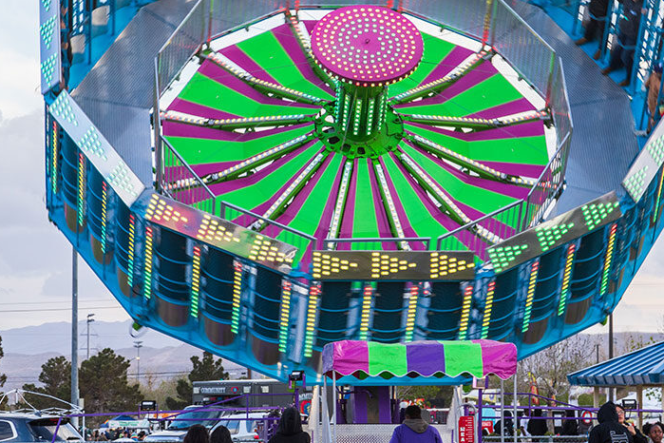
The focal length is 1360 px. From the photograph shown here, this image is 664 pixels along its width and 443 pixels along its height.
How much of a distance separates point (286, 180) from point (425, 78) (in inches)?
130

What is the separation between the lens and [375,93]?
22512mm

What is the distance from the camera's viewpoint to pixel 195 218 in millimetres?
19540

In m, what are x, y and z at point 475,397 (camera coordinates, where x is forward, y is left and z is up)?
(30.56, -3.21, -3.94)

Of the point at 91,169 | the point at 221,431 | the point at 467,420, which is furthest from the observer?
the point at 91,169

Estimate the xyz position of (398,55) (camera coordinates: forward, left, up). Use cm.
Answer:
(2115, -104, 258)

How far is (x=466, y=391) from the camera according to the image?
1059 inches

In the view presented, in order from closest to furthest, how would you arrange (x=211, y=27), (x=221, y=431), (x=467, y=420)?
(x=221, y=431) → (x=467, y=420) → (x=211, y=27)

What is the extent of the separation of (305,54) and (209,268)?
6060mm

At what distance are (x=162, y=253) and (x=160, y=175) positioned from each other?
1.50 meters

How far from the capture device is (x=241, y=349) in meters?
21.2

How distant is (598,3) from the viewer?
22.7m

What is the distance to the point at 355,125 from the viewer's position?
23.4 metres

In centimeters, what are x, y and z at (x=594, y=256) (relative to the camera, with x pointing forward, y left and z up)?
(2109, -407, -54)

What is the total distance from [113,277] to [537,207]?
22.7ft

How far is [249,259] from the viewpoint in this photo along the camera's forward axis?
64.1 ft

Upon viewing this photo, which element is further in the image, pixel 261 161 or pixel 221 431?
pixel 261 161

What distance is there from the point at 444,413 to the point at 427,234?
12.9ft

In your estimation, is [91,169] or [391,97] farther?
[391,97]

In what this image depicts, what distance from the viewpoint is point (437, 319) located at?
20.8 meters

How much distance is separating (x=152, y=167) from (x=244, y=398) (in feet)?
75.3

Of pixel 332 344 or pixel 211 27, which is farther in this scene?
pixel 211 27

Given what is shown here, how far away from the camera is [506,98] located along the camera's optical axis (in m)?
24.4
